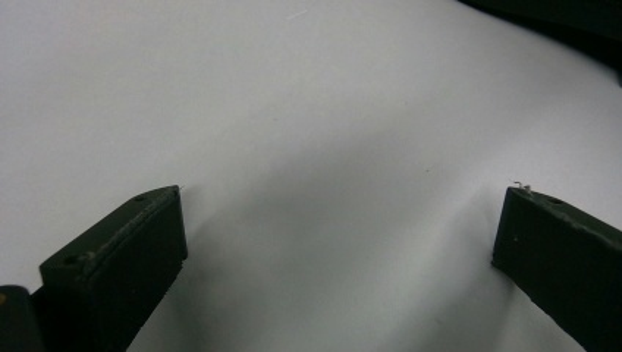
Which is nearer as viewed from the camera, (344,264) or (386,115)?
(344,264)

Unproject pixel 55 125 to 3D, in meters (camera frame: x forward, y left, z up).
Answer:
(0.126, 0.102, 0.020)

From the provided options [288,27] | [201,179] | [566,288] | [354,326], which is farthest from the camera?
[288,27]

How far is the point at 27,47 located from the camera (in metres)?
0.14

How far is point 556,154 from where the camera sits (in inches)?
4.68

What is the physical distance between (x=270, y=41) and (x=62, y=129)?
93mm

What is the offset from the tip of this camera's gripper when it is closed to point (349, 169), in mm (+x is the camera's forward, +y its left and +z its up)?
(4, -5, 10)

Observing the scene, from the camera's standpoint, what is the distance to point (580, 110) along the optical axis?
4.99 inches

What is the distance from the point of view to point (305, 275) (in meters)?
0.10

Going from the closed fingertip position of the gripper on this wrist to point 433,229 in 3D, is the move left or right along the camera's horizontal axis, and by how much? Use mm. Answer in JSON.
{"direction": "right", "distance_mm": 32}

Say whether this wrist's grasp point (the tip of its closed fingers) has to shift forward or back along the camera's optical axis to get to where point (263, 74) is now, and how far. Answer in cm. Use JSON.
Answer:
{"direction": "forward", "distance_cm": 2.2}

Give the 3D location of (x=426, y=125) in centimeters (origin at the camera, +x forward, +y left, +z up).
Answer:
(12.5, -4.5, 2.0)

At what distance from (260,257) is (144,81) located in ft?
0.30

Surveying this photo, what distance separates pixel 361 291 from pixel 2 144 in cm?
14.6

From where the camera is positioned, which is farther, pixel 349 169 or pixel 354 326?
pixel 349 169

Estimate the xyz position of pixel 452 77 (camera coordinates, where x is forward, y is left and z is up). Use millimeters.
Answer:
(134, -60, 42)

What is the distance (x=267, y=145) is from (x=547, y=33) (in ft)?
0.45

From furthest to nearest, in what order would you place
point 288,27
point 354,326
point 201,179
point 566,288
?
point 288,27, point 201,179, point 354,326, point 566,288

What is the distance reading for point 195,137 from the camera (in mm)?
124

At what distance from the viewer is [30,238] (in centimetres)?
10.8

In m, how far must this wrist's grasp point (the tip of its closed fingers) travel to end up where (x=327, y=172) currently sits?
0.01

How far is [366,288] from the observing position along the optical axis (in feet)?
0.33

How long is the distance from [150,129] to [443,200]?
114 mm

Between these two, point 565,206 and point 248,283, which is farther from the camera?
point 248,283

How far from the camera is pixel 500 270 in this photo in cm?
10.2

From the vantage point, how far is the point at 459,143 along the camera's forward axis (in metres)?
0.12

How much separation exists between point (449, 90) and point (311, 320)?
104 mm
